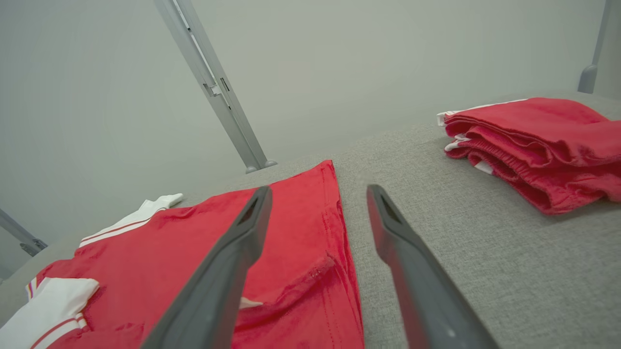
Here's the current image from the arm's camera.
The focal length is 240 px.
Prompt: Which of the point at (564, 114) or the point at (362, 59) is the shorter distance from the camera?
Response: The point at (564, 114)

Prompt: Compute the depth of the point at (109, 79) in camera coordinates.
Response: 61.2 centimetres

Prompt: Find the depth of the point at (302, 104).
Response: 65.0 centimetres

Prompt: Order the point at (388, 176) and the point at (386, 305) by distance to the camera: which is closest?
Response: The point at (386, 305)

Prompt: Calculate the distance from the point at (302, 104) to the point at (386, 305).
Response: 56.5 centimetres

